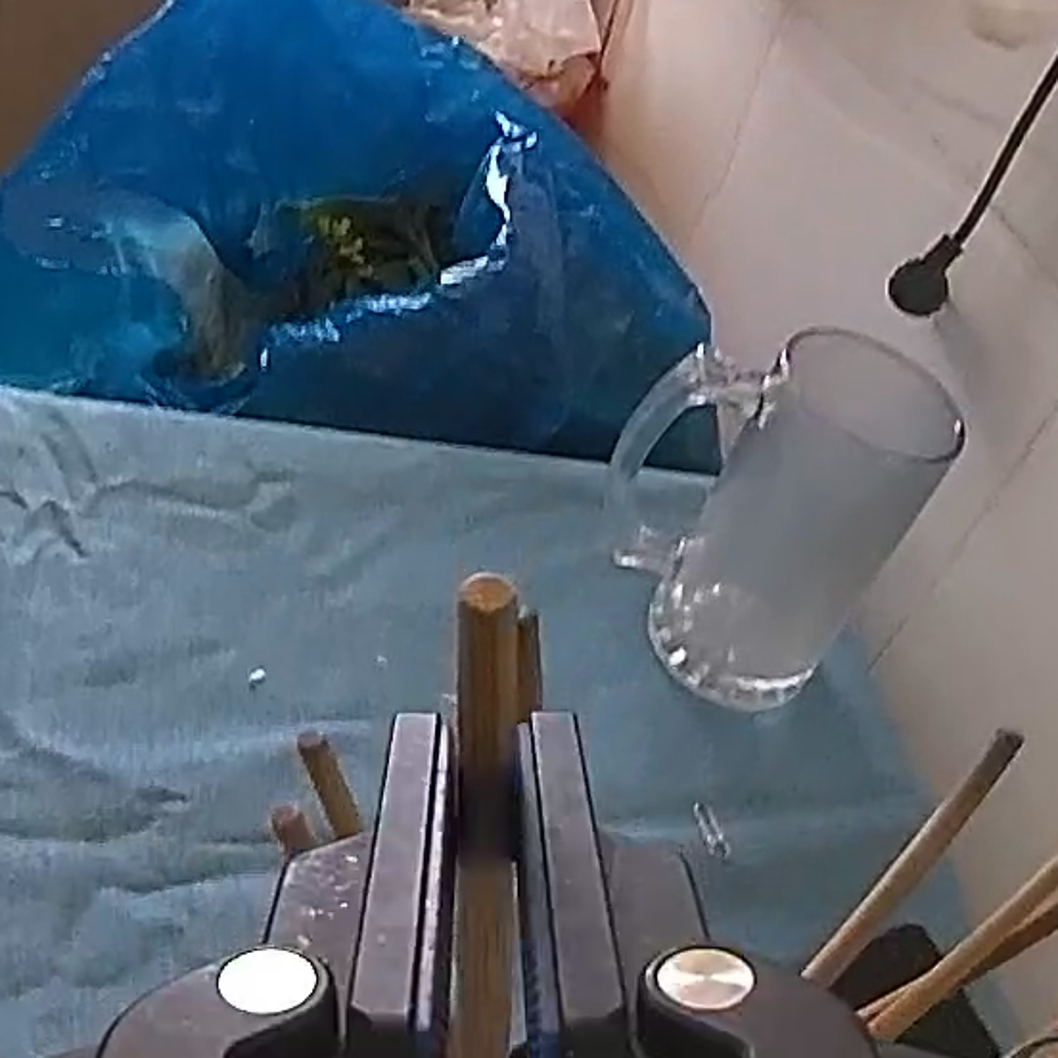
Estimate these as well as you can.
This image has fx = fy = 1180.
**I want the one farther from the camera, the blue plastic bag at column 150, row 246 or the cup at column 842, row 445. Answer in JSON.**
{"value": "blue plastic bag"}

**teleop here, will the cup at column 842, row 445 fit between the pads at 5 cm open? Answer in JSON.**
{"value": false}

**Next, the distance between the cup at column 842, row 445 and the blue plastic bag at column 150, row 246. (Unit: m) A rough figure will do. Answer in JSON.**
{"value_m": 0.47}

